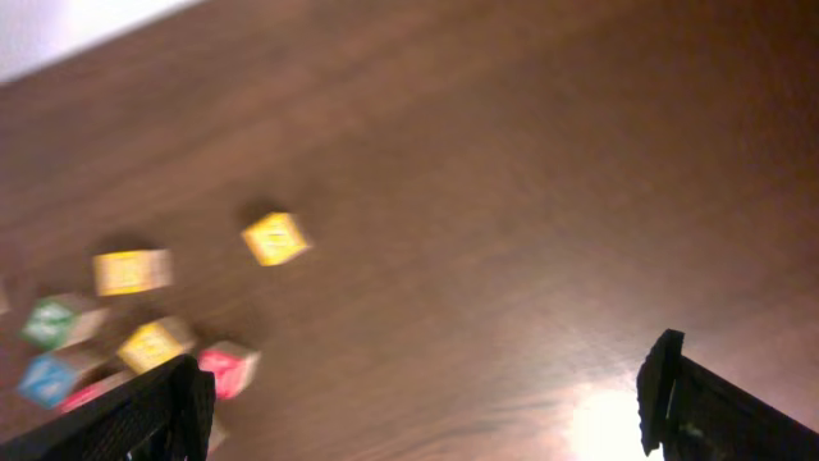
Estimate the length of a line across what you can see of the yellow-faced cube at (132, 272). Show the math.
Actual size ~ 3.1 cm
Edges: (130, 252), (135, 292)
Apparent size = sqrt((135 - 130)**2 + (292 - 252)**2) = 40 px
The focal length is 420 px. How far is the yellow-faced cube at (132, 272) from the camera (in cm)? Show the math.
Depth = focal length * actual size / apparent size = 420 * 3.1 / 40 = 32.5 cm
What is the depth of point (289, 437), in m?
0.34
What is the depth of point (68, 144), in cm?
34.1
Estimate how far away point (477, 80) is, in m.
0.34
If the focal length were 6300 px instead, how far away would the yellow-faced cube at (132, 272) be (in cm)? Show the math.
Depth = focal length * actual size / apparent size = 6300 * 3.1 / 40 = 488.2 cm
